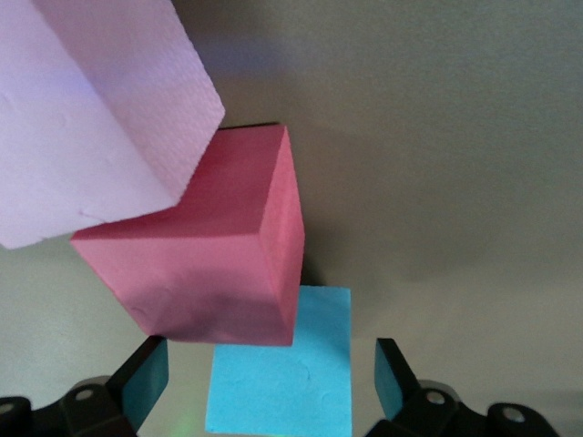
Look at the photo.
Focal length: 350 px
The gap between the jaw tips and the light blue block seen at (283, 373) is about 0.7in.
